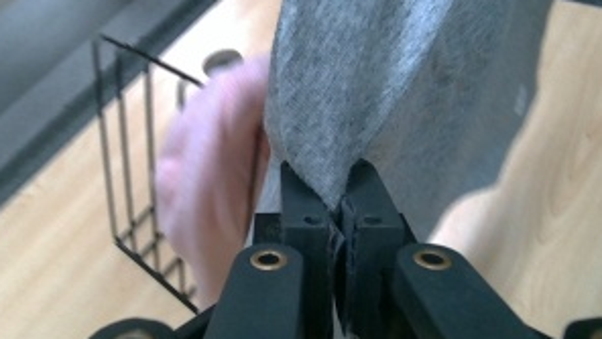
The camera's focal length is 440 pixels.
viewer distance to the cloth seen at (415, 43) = 9.7 cm
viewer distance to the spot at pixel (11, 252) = 42.2 cm
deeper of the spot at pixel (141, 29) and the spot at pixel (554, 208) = the spot at pixel (141, 29)
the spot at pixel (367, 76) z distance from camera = 9.5 cm
